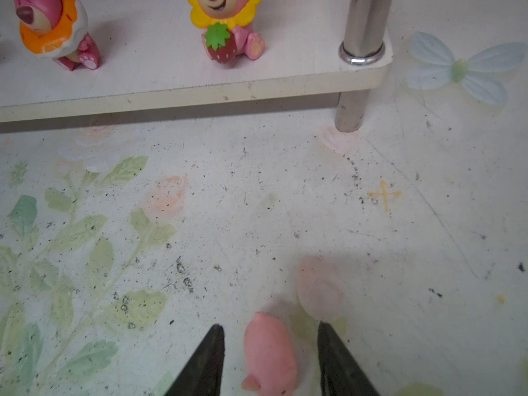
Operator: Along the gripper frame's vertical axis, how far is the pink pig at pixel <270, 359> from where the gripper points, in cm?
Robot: Go 4.5 centimeters down.
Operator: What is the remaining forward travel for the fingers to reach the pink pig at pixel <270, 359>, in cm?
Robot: Approx. 1.8 centimeters.
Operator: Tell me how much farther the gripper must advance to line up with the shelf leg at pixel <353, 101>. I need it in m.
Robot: 0.137 meters along the approach axis.
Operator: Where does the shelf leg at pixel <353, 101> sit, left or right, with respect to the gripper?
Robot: I'm going with right.
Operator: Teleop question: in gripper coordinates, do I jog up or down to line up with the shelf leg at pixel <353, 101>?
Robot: Shift up.
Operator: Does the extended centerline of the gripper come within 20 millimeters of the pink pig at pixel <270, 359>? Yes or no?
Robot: No
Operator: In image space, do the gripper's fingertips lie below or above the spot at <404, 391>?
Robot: The gripper's fingertips appear above the spot at <404, 391> in the image.
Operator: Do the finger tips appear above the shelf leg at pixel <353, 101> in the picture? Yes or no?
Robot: No.
